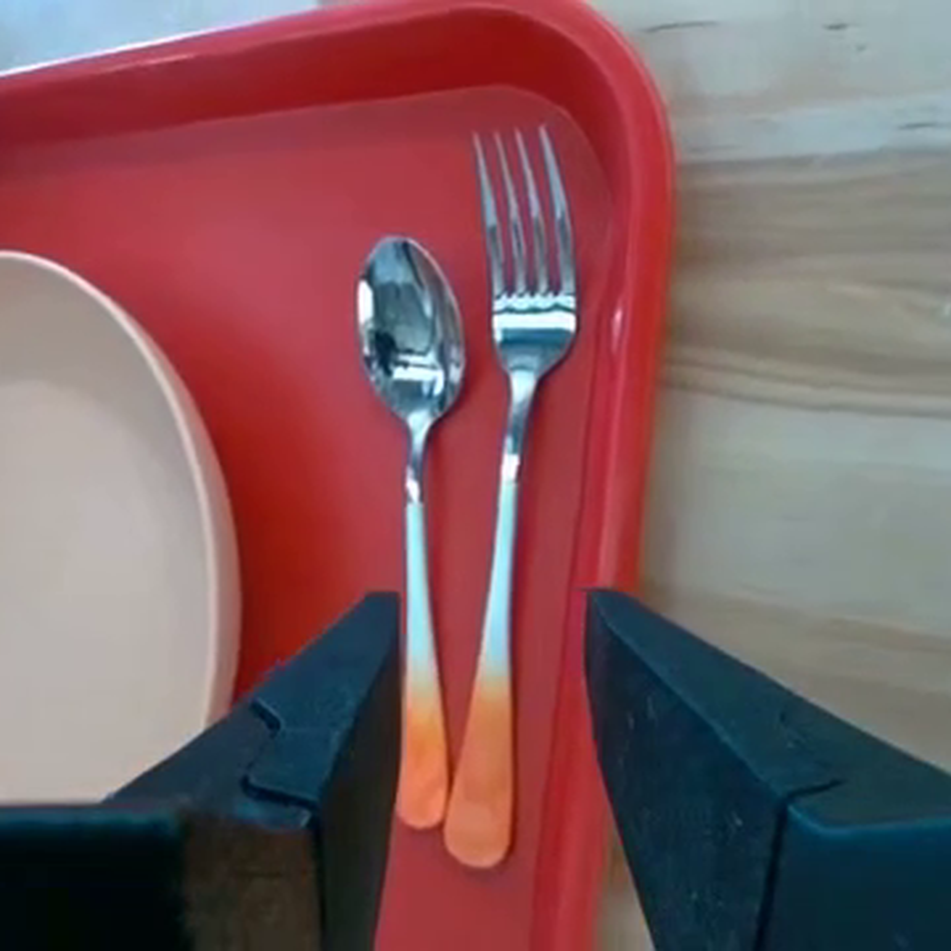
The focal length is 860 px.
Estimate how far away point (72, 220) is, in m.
0.347
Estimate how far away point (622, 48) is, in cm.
21.8
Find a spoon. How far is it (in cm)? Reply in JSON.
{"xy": [410, 313], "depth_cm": 26.2}
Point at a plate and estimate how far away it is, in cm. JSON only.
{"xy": [11, 558], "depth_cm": 34.4}
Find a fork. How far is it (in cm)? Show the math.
Location: (532, 289)
Edge pixels: (498, 863), (528, 155)
Size in the image = √((528 - 498)² + (863 - 155)²) = 709 px
Physical size ≈ 20.6 cm
Depth = focal length · physical size / size in the image = 860 · 20.6 / 709 = 25.0 cm
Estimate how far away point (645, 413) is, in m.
0.214
